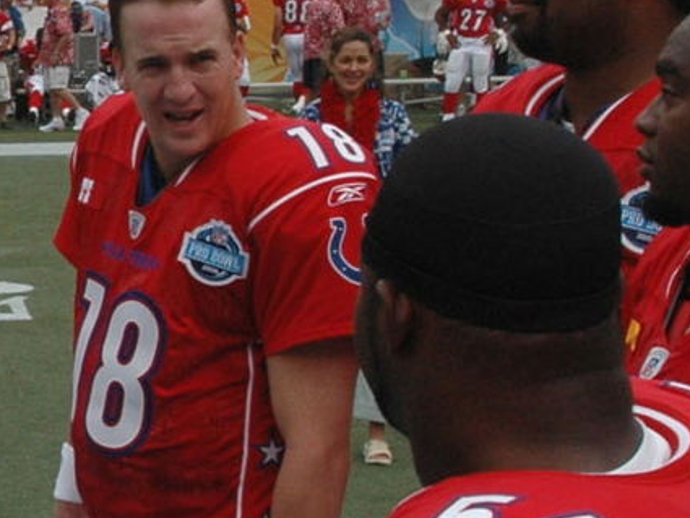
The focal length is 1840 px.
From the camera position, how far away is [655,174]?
9.24 feet

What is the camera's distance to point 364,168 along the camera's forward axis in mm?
3606

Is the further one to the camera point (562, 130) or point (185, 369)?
point (185, 369)

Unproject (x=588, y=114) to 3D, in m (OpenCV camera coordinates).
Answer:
(0.45, -0.27, 3.43)

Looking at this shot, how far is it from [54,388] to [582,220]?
7.88 meters

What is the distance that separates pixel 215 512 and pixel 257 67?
23.7m

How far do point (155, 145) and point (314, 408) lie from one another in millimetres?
646

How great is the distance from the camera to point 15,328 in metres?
10.9

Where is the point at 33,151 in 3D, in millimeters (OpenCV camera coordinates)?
(-3586, -1233, 21036)

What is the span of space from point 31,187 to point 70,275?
4999 mm

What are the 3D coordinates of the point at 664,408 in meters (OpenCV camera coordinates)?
(0.33, 0.15, 1.92)

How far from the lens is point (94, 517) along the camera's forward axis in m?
3.66

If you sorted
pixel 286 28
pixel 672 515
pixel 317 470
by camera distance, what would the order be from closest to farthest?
pixel 672 515
pixel 317 470
pixel 286 28

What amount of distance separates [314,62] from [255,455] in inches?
803

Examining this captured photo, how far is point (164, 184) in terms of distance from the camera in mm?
3715

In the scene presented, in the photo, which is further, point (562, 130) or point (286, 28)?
point (286, 28)

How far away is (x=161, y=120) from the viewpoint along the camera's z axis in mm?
3587

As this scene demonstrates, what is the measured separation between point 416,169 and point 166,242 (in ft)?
6.03

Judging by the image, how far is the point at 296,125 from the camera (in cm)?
368

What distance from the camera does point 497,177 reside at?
5.69 feet

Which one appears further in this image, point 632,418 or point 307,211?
point 307,211

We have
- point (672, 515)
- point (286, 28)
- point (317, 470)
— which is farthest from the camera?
point (286, 28)

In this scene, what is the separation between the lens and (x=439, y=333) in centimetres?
182
